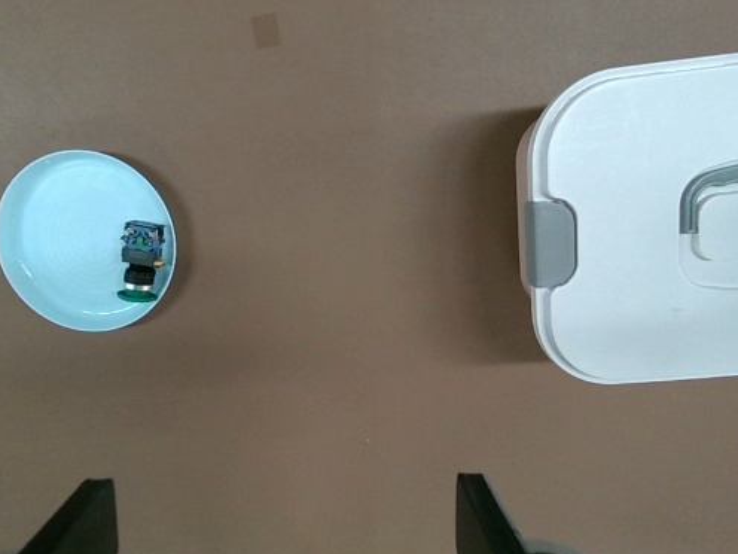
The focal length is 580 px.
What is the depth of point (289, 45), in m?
0.545
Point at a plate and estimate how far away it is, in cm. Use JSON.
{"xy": [64, 209], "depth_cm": 58.7}
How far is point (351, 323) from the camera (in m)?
0.603
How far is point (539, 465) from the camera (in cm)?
62.9
